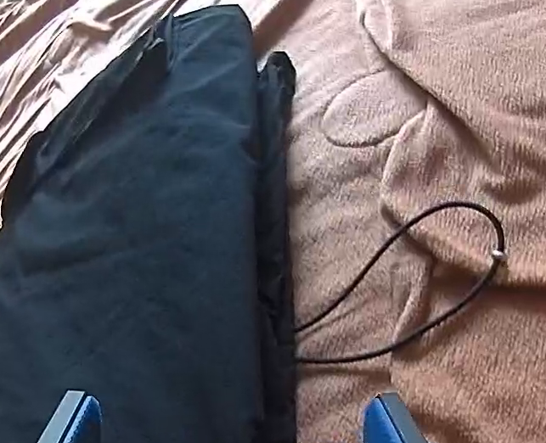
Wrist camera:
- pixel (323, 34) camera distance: 344 millimeters
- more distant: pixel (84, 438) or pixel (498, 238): Pixel (498, 238)
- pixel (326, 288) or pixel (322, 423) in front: Pixel (322, 423)
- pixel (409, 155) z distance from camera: 256 millimeters
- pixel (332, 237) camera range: 264 millimeters
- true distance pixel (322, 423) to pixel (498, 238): 108 millimeters
